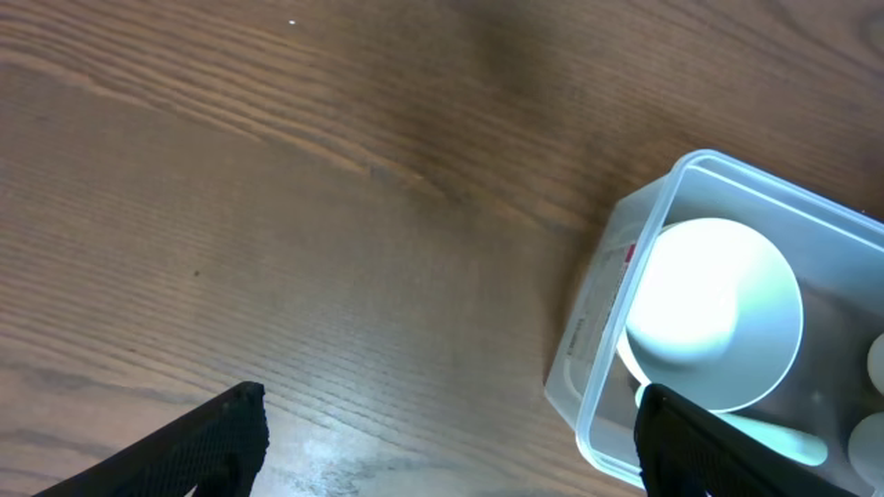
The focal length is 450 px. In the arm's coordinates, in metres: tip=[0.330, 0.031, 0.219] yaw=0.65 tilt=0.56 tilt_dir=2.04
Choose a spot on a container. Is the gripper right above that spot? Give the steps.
Container: pixel (826, 239)
Spot straight below the gripper: (409, 326)
Gap right in the picture: about 0.271 m
Gap up in the picture: about 0.061 m
Picture right, in the arm's axes = (cos(yaw), sin(yaw)) = (cos(0.65), sin(0.65)) = (0.796, 0.605)
Picture up, in the arm's axes = (-sin(yaw), cos(yaw)) = (-0.605, 0.796)
Move = gap right * picture right + gap up * picture up = 0.271 * (0.796, 0.605) + 0.061 * (-0.605, 0.796) = (0.179, 0.213) m
Goal = tip + move = (0.330, 0.031) + (0.179, 0.213) = (0.509, 0.244) m
Length of the move = sqrt(0.179^2 + 0.213^2) = 0.278 m
Lined up (within 0.02 m)? 0.278 >= 0.02, so no
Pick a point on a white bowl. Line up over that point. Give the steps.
White bowl: pixel (723, 358)
Spot straight below the gripper: (409, 326)
Gap right in the picture: about 0.223 m
Gap up in the picture: about -0.022 m
Picture right, in the arm's axes = (cos(yaw), sin(yaw)) = (cos(0.65), sin(0.65)) = (0.796, 0.605)
Picture up, in the arm's axes = (-sin(yaw), cos(yaw)) = (-0.605, 0.796)
Move = gap right * picture right + gap up * picture up = 0.223 * (0.796, 0.605) + (-0.022) * (-0.605, 0.796) = (0.191, 0.117) m
Goal = tip + move = (0.330, 0.031) + (0.191, 0.117) = (0.521, 0.148) m
Length of the move = sqrt(0.191^2 + 0.117^2) = 0.224 m
Lined up already (within 0.02 m)? 0.224 >= 0.02, so no
